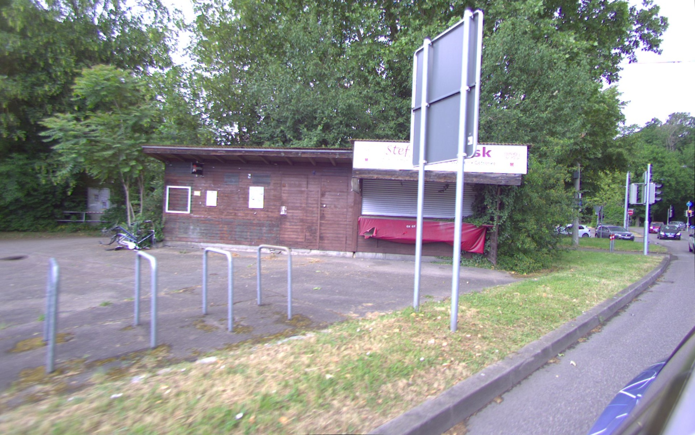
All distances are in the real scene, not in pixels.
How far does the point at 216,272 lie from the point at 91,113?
20.5ft

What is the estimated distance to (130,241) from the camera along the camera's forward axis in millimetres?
10493

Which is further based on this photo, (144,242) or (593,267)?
(144,242)

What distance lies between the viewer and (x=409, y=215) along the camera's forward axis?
980 centimetres

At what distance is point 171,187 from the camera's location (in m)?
10.7

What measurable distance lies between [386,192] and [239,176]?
4265mm

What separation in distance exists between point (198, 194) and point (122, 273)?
3625 millimetres

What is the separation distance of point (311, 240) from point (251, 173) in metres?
2.56

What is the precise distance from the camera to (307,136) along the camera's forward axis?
12.0 metres

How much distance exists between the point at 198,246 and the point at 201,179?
191 centimetres

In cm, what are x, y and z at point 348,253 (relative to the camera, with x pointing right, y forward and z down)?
(14, 1004, 107)

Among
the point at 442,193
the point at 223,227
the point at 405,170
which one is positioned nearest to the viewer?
the point at 405,170

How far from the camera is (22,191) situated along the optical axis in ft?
50.8

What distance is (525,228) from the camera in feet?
29.2

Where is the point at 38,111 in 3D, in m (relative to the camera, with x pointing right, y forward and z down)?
(-13.54, 15.99, -4.34)

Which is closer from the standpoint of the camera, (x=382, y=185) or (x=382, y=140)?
(x=382, y=140)

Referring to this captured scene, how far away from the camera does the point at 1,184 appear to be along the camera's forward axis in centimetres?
1547

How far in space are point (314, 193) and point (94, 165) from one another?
6106mm

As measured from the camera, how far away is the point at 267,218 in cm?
1035

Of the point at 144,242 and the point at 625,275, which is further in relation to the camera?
the point at 144,242

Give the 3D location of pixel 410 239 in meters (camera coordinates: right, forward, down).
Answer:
(1.78, 9.40, 0.65)

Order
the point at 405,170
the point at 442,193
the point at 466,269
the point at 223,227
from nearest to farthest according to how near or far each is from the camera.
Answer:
the point at 405,170
the point at 466,269
the point at 442,193
the point at 223,227

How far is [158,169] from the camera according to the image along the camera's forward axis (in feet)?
39.4
